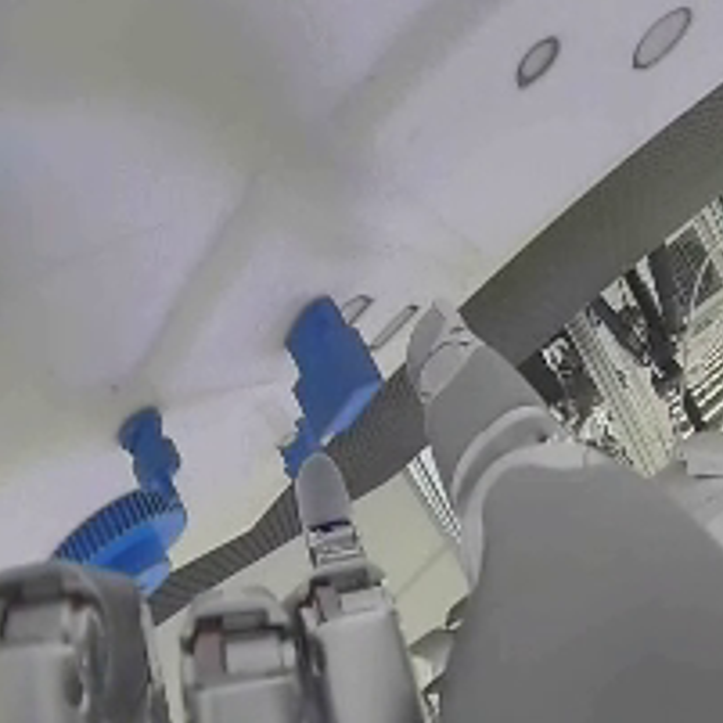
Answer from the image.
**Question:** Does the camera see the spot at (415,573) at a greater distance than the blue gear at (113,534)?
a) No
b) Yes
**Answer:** b

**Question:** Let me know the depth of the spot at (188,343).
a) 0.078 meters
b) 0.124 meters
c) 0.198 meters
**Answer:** b

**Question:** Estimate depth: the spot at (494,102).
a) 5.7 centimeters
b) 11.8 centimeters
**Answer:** b

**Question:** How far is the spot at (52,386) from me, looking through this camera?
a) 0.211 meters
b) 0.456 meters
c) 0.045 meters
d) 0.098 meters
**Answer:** d

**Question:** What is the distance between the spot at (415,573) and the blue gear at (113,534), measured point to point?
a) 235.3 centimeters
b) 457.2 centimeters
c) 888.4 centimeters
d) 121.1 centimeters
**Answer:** d

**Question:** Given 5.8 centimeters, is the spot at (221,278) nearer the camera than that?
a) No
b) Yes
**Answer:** a

